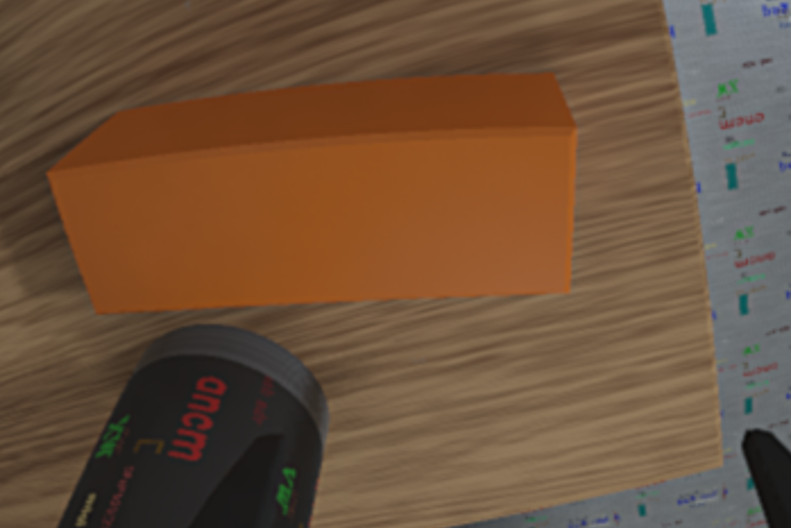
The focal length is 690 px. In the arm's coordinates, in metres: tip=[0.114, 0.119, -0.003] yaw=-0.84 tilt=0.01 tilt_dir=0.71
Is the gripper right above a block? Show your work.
Block: at (327, 196)
Going straight down, the gripper lands at: (503, 254)
Gap right in the image ≈ -0.037 m
Gap up in the image ≈ 0.038 m
Image right, in the arm's axes = (cos(yaw), sin(yaw)) = (cos(-0.84), sin(-0.84)) = (0.667, -0.745)
Image up, in the arm's axes = (-sin(yaw), cos(yaw)) = (0.745, 0.667)
Move = gap right · image right + gap up · image up = -0.037 · (0.667, -0.745) + 0.038 · (0.745, 0.667) = (0.004, 0.053) m
Target = tip + move = (0.114, 0.119) + (0.004, 0.053) = (0.118, 0.172) m
Distance to move = √(0.004² + 0.053²) = 0.053 m
Lined up (within 0.02 m)? 0.053 ≥ 0.02, so no
